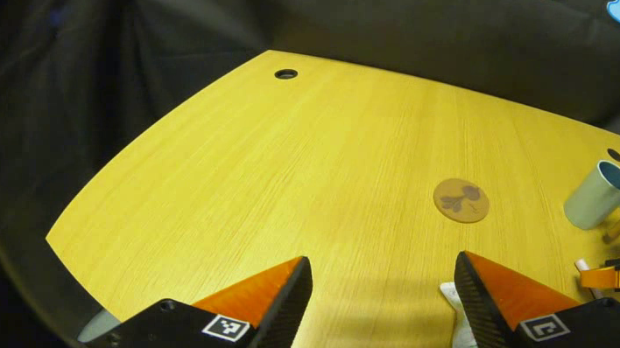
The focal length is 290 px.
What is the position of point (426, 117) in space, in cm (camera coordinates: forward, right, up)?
(46.7, 21.0, 11.7)

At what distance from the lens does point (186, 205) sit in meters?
0.33

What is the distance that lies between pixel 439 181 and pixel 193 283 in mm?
340

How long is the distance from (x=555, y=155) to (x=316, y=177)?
45.2cm

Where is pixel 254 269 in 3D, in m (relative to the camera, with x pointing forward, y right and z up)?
(0.272, -0.062, -0.111)

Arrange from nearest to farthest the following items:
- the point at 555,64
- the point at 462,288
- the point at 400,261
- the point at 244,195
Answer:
the point at 462,288, the point at 400,261, the point at 244,195, the point at 555,64

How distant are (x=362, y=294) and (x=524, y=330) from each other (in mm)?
208

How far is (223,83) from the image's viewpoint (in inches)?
21.61

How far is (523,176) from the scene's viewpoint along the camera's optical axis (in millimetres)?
350

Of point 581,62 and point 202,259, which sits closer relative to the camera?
point 202,259

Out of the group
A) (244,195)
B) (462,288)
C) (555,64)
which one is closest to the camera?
(462,288)

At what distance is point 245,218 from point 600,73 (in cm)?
80.0

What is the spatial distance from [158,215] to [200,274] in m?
0.10

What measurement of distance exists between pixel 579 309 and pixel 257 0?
0.76 metres

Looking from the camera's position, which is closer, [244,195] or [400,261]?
[400,261]

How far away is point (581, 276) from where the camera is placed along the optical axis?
19.4 cm

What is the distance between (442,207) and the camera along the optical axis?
1.050 ft

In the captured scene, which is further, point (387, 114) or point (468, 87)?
point (468, 87)

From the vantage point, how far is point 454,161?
1.259 ft

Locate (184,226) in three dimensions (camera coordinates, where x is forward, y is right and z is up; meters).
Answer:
(0.307, -0.153, -0.071)

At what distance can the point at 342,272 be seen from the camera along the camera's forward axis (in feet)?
0.89

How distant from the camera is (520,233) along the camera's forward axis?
0.28 metres

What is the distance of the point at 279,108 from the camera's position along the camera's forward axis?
18.89 inches
